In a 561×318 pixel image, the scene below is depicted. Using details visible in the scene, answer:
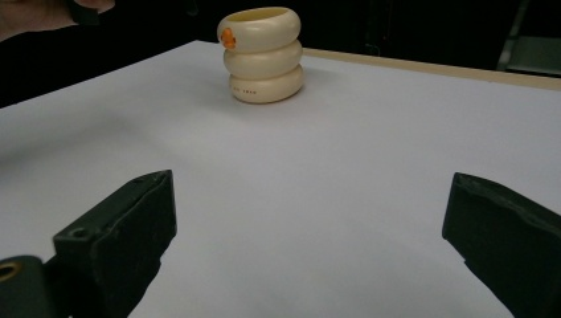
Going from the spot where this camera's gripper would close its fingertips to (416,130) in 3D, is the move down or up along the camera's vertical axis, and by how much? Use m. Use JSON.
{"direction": "up", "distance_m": 0.035}

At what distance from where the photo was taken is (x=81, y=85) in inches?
20.90

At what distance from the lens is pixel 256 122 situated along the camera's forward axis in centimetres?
33.8

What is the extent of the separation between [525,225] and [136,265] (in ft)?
0.29

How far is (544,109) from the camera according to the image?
288 mm

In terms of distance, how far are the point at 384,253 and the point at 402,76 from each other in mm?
290

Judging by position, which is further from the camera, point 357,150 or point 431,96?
point 431,96

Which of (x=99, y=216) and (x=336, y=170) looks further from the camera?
(x=336, y=170)

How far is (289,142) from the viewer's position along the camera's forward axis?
297 millimetres

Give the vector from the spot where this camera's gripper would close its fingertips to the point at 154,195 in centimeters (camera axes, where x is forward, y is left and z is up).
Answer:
(-3.7, 4.2, -0.3)

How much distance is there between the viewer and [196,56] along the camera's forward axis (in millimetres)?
583

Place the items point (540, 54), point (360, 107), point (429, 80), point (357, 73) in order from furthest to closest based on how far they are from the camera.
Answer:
point (540, 54)
point (357, 73)
point (429, 80)
point (360, 107)

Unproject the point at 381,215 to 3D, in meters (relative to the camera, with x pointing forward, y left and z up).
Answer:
(0.207, -0.073, -0.041)

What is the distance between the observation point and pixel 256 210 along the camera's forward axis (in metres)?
0.23

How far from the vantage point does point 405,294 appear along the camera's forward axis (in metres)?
0.16

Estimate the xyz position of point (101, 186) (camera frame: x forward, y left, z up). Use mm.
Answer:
(277, 173, -27)

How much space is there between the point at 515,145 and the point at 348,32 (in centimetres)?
146.8

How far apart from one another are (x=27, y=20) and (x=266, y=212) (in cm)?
29.8

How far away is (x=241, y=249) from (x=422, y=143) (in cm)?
19.0

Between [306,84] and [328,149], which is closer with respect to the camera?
[328,149]

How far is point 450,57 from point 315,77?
1.20 metres

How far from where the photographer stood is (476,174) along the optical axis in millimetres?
227

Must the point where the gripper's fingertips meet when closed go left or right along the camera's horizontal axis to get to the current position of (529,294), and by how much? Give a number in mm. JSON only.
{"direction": "right", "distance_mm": 45}

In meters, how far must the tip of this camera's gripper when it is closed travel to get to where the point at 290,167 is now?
0.15

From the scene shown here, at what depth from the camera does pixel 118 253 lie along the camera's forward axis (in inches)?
2.43

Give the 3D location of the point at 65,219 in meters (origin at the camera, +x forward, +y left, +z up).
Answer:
(0.245, 0.185, -0.052)

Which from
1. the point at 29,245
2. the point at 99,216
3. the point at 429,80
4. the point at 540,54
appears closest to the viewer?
the point at 99,216
